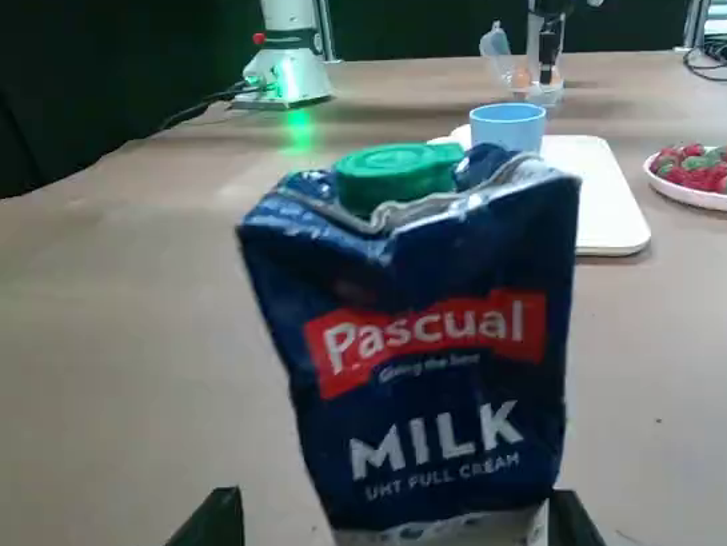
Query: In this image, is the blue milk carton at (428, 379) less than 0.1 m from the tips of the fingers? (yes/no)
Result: Yes
